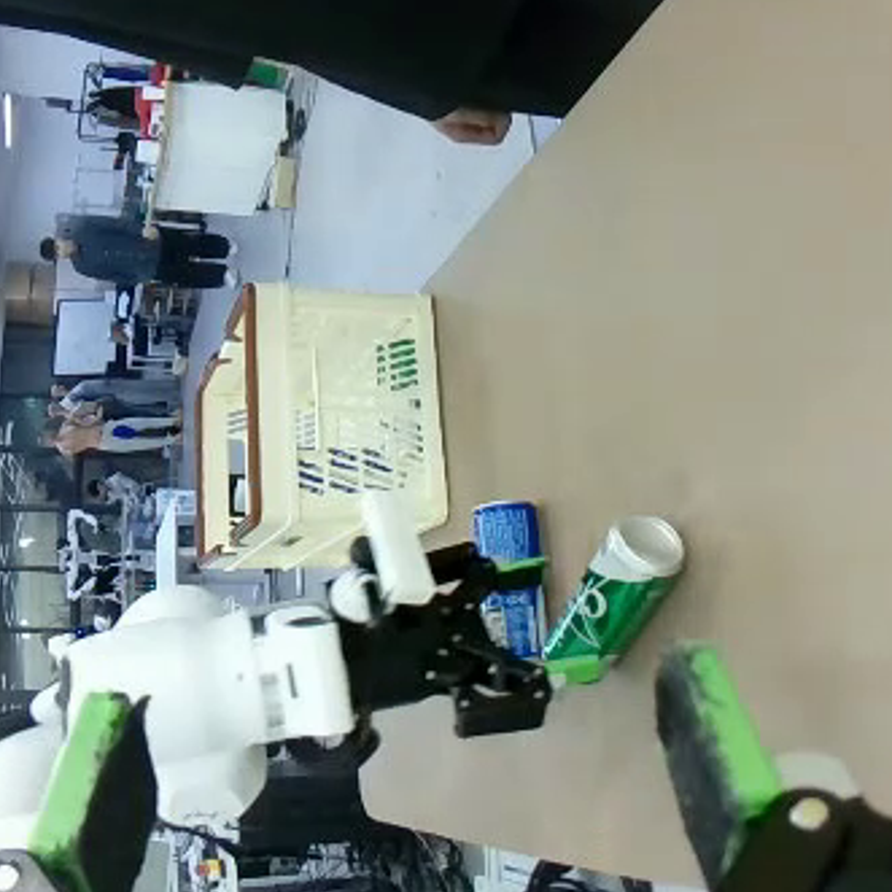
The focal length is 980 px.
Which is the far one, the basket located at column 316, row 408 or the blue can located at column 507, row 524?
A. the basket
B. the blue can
A. the basket
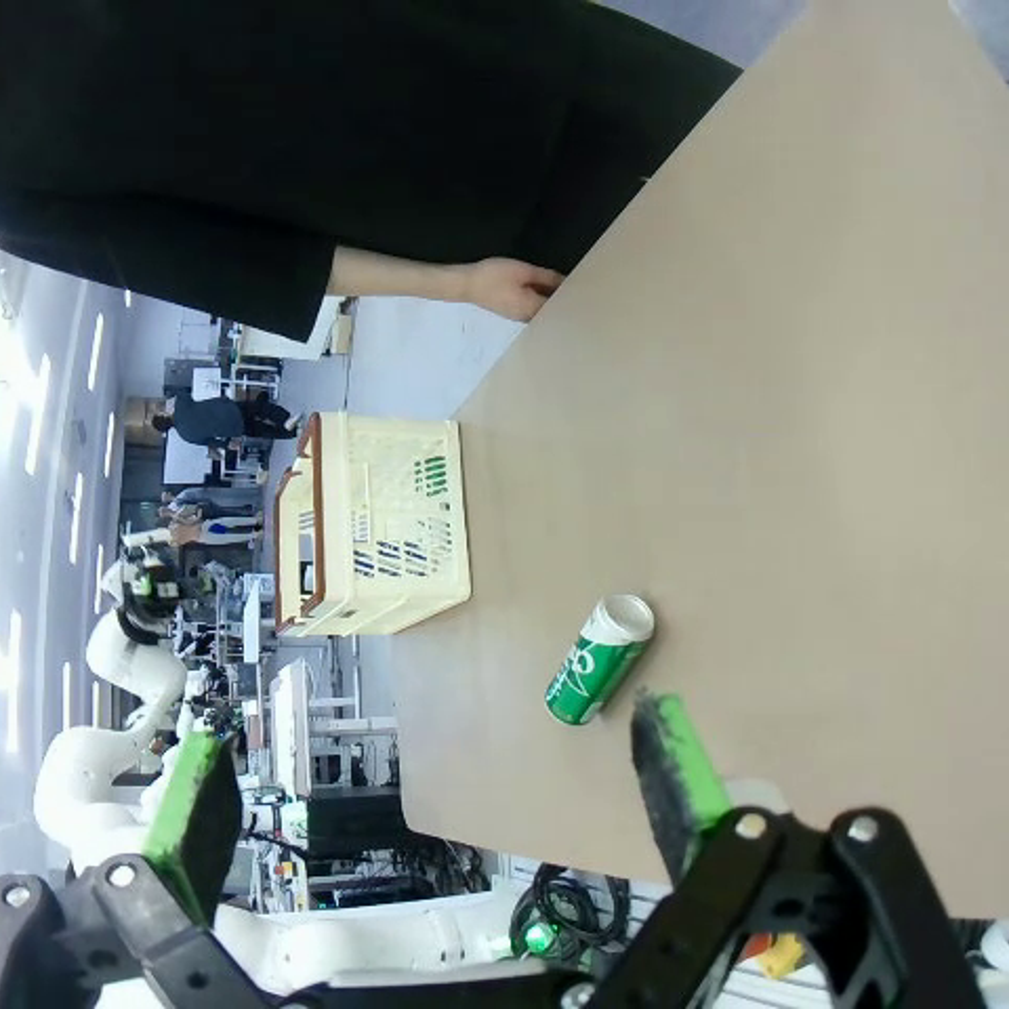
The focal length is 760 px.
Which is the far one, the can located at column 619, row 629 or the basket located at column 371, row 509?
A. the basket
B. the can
A. the basket
